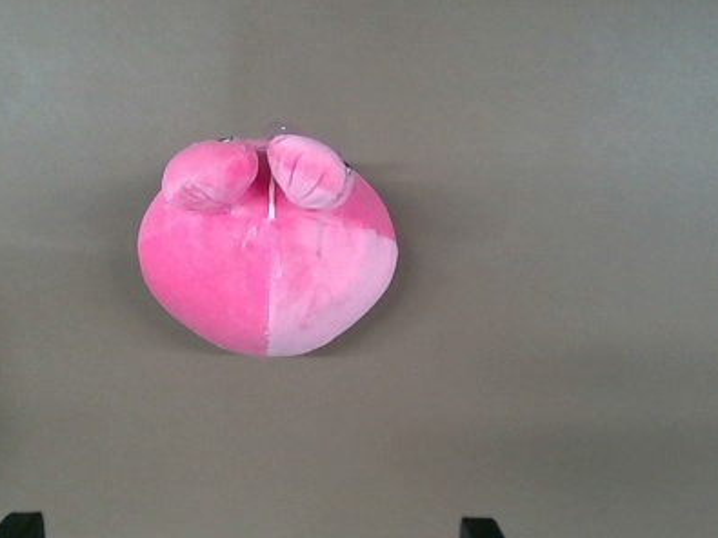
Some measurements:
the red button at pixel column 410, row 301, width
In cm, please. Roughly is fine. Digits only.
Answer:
Red button not found
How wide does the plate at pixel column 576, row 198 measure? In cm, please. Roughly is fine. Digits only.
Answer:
Not visible
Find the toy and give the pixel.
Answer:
column 271, row 249
